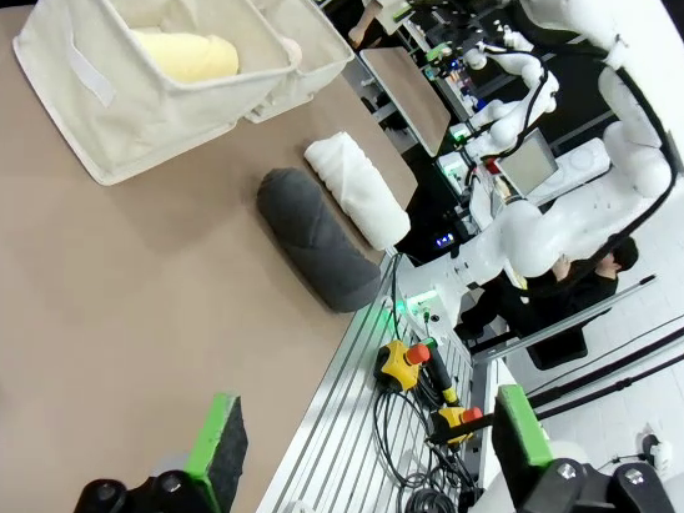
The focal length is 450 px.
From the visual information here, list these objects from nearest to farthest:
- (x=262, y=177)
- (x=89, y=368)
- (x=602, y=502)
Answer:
(x=602, y=502)
(x=89, y=368)
(x=262, y=177)

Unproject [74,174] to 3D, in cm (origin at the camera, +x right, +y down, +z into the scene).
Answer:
(-25.5, -8.0, 37.5)

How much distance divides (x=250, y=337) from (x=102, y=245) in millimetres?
180

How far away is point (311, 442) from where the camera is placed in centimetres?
65.4

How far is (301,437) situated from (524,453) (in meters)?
0.594

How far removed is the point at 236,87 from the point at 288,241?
208 mm

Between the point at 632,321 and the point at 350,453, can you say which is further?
the point at 632,321

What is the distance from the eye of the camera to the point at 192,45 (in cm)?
49.3

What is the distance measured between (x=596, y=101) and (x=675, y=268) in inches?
73.01

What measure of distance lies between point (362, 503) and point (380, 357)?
1.042 ft

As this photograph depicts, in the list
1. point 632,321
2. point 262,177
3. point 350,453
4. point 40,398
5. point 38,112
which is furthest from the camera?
point 632,321

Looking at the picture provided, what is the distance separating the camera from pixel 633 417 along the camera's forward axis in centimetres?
217.7

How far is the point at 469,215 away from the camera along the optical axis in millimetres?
2204

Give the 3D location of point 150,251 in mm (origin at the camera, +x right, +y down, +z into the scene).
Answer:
(-186, -6, 414)

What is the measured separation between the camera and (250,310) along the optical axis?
1.594 ft

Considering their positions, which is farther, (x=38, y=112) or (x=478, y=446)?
(x=478, y=446)

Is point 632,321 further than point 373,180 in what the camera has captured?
Yes

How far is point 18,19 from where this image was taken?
0.372 meters

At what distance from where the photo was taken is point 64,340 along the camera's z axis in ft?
0.990

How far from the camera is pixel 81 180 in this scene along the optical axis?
14.95 inches

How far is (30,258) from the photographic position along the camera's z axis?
305 millimetres

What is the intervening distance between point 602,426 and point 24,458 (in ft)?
9.431

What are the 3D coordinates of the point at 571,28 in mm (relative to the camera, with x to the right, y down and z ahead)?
(370, -381, 612)
